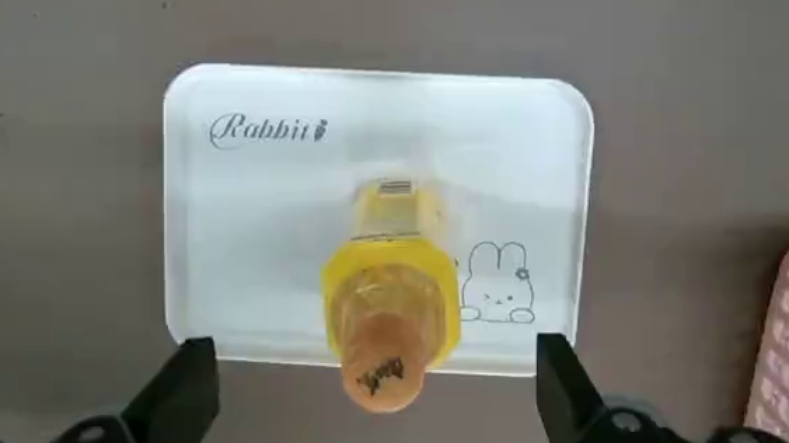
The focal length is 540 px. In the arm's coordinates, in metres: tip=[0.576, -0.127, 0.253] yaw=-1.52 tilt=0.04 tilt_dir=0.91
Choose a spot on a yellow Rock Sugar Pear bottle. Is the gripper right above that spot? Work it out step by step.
Yellow Rock Sugar Pear bottle: at (384, 293)
Going straight down, the gripper lands at: (395, 267)
Error right in the picture ≈ -0.003 m
Error up in the picture ≈ -0.008 m
Picture right, in the arm's axes = (cos(yaw), sin(yaw)) = (cos(-1.52), sin(-1.52)) = (0.051, -0.999)
Picture up, in the arm's axes = (-sin(yaw), cos(yaw)) = (0.999, 0.051)
Move = error right × picture right + error up × picture up = -0.003 × (0.051, -0.999) + (-0.008) × (0.999, 0.051) = (-0.008, 0.003) m
Target = tip + move = (0.576, -0.127) + (-0.008, 0.003) = (0.568, -0.124) m
Length of the move = √((-0.008)² + 0.003²) = 0.009 m
Lined up (within 0.02 m)? 0.009 < 0.02, so yes
